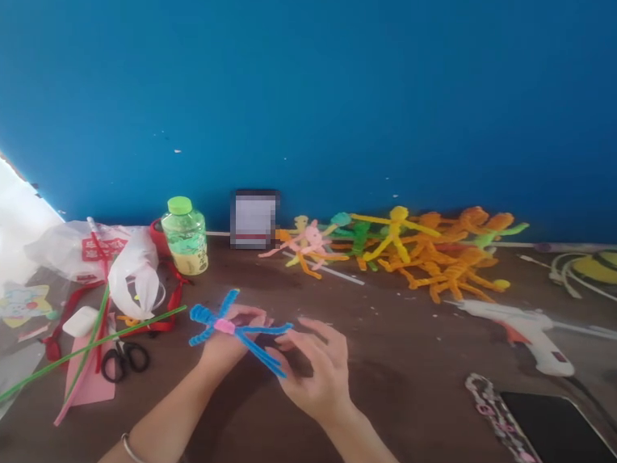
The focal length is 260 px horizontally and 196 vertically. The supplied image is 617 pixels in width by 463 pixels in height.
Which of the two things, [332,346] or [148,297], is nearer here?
[332,346]

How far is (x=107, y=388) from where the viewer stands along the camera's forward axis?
0.865 feet

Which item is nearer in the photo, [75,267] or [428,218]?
[75,267]

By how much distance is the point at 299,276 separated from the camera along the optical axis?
1.633 ft

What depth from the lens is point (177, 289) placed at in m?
0.400

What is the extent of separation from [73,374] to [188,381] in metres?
0.173

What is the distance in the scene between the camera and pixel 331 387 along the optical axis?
0.879ft

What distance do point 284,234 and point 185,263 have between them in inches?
7.87

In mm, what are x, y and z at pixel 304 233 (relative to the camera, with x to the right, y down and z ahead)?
(-6, 4, 501)

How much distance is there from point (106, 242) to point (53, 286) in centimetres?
13.0

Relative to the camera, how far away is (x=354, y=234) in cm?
54.6

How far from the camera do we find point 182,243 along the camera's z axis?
339 millimetres

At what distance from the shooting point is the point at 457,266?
0.565 m

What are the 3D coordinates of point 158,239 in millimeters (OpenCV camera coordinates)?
(-258, 19, 413)

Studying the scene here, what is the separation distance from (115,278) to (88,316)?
11.6 cm

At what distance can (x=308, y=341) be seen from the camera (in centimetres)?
26.4

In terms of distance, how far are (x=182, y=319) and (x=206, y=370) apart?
0.111 meters

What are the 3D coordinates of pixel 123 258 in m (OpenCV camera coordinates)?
(-0.263, 0.055, 0.319)

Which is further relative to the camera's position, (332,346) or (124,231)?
(124,231)

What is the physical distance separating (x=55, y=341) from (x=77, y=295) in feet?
0.314

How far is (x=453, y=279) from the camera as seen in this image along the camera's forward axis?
1.817 ft
